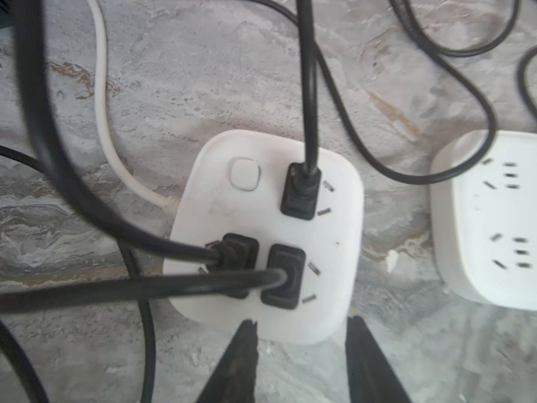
Along where the gripper points, the separation between its tips and the rounded white plastic strip located at x=343, y=241 is 6cm.
The side-to-side move that centers the gripper on the rounded white plastic strip located at x=343, y=241 is 2cm to the right.
